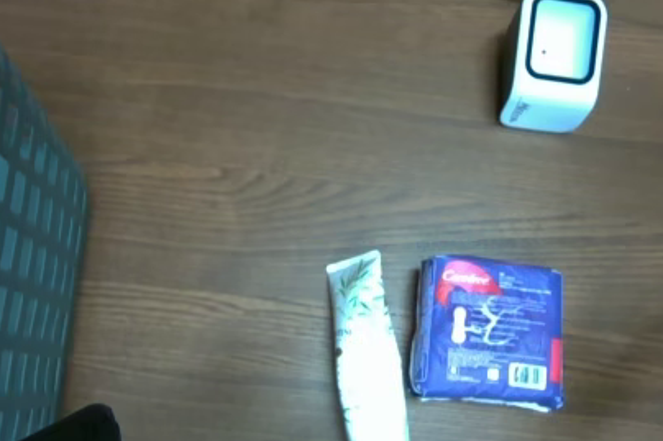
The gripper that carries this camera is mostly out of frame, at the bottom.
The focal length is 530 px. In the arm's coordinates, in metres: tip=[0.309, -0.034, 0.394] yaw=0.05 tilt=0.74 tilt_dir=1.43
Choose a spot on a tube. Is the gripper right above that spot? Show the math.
Tube: at (368, 363)
Spot straight below the gripper: (313, 401)
Error right in the image ~ 0.042 m
Error up in the image ~ 0.032 m
Image right, in the arm's axes = (cos(yaw), sin(yaw)) = (cos(0.05), sin(0.05)) = (0.999, 0.050)
Image up, in the arm's axes = (-sin(yaw), cos(yaw)) = (-0.050, 0.999)
Move = error right * image right + error up * image up = 0.042 * (0.999, 0.050) + 0.032 * (-0.050, 0.999) = (0.040, 0.034) m
Target = tip + move = (0.309, -0.034) + (0.040, 0.034) = (0.349, 0.000) m
Distance to move = sqrt(0.040**2 + 0.034**2) = 0.052 m
Lined up (within 0.02 m)? 0.052 >= 0.02, so no
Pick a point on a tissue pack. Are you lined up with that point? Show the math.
Tissue pack: at (489, 333)
Spot straight below the gripper: (313, 401)
Error right in the image ~ 0.145 m
Error up in the image ~ 0.057 m
Image right, in the arm's axes = (cos(yaw), sin(yaw)) = (cos(0.05), sin(0.05)) = (0.999, 0.050)
Image up, in the arm's axes = (-sin(yaw), cos(yaw)) = (-0.050, 0.999)
Move = error right * image right + error up * image up = 0.145 * (0.999, 0.050) + 0.057 * (-0.050, 0.999) = (0.142, 0.064) m
Target = tip + move = (0.309, -0.034) + (0.142, 0.064) = (0.451, 0.030) m
Distance to move = sqrt(0.142**2 + 0.064**2) = 0.156 m
Lined up (within 0.02 m)? 0.156 >= 0.02, so no
